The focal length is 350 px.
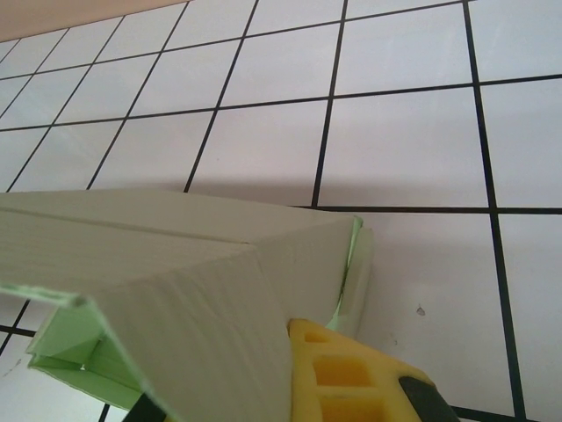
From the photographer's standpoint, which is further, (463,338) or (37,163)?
(37,163)

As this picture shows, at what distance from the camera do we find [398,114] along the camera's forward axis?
0.784 ft

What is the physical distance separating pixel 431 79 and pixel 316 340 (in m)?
0.233

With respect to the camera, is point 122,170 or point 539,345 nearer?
point 539,345

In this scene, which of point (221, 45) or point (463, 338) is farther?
point (221, 45)

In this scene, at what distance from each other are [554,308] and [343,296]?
9.4cm

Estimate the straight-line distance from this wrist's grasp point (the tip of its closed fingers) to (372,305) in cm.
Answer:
9.8

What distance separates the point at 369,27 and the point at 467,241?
0.694 feet

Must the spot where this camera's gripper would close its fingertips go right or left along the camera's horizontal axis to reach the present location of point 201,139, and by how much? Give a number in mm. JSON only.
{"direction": "left", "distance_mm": 67}

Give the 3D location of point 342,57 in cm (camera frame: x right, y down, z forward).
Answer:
(5.2, -13.1, 28.7)

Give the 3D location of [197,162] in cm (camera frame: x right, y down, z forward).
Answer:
(-6.6, -4.1, 27.2)

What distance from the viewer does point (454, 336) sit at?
0.161 m

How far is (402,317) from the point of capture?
171mm

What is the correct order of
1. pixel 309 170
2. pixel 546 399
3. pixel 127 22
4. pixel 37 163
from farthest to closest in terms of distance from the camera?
pixel 127 22, pixel 37 163, pixel 309 170, pixel 546 399

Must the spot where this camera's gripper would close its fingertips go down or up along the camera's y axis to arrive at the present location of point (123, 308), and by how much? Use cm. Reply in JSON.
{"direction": "up", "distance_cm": 2.3}

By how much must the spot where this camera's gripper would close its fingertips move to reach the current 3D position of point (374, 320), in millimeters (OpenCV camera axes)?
(45, 19, 82)

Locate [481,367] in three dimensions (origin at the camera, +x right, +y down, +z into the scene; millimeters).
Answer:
(89, 68, 152)

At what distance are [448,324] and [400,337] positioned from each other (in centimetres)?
2.3

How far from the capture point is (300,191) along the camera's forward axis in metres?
0.229

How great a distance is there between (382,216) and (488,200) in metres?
0.057

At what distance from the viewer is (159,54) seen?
14.93 inches

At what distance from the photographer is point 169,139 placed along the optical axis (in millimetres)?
296

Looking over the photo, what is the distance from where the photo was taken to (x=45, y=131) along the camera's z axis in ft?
1.190

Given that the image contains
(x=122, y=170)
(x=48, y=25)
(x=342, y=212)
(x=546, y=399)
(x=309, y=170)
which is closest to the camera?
(x=546, y=399)

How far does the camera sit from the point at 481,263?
0.174 m

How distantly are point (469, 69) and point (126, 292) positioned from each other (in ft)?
0.900

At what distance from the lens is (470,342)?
158 millimetres
